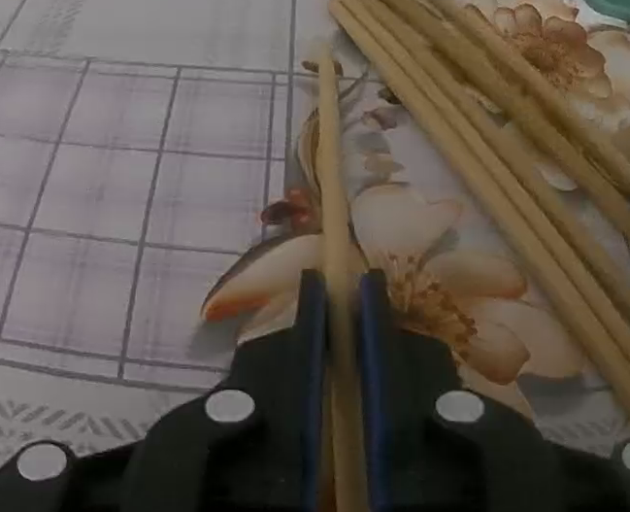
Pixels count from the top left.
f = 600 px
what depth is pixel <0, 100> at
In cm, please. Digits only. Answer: 15.6
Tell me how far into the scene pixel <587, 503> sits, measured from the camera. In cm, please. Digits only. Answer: 6.7
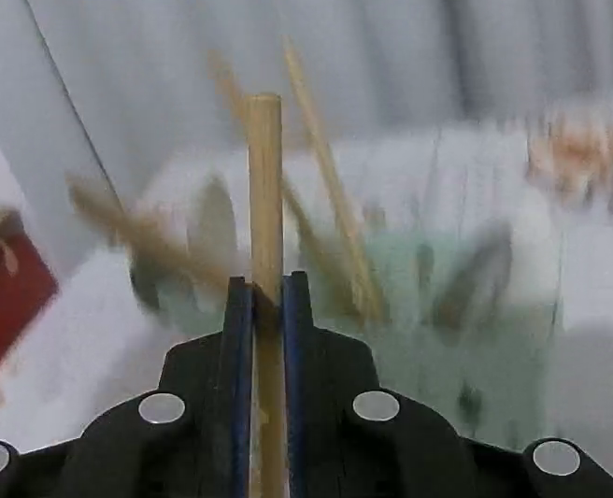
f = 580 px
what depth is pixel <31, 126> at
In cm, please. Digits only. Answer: 125.5
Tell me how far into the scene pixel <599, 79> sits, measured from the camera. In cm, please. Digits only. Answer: 98.3
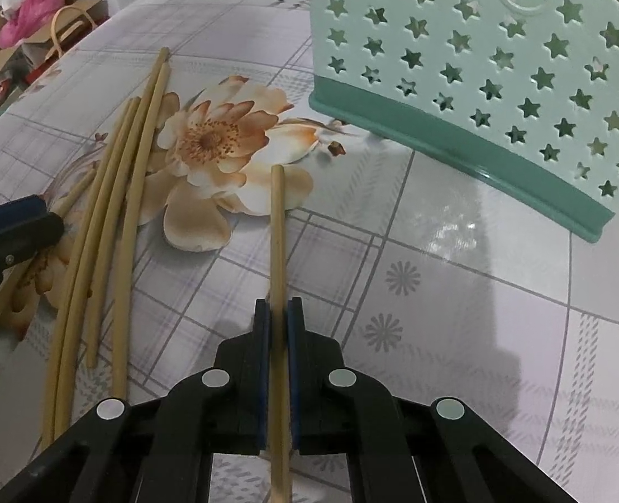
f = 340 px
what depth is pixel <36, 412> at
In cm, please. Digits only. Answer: 10.9
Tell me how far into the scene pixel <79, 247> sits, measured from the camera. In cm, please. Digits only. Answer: 14.6
